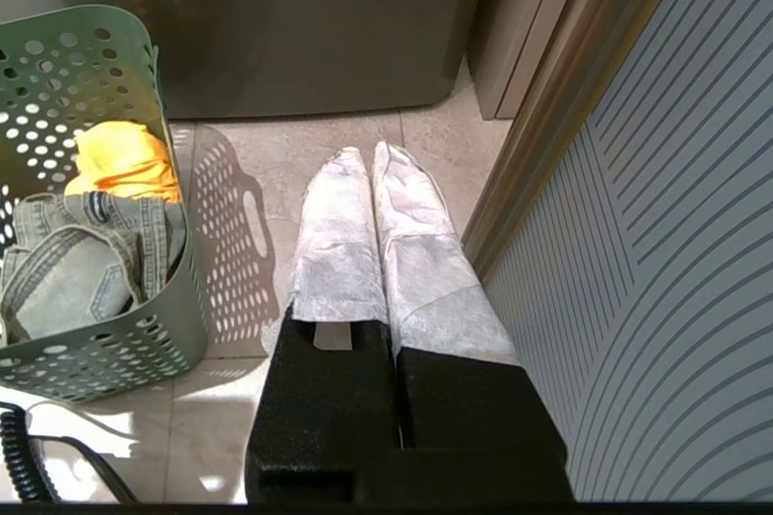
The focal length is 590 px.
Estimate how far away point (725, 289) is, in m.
0.28
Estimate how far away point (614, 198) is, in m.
0.38
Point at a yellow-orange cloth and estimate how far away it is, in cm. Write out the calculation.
Pixel: (121, 163)
Edges: (77, 156), (172, 164)
Size in the image = sqrt((172 - 77)^2 + (164 - 156)^2) = 95 px
Physical size ≈ 12.7 cm
Distance from the camera = focal length * physical size / size in the image = 590 * 12.7 / 95 = 78.9 cm
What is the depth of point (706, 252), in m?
0.29
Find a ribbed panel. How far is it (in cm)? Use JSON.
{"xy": [737, 223], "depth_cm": 27.0}
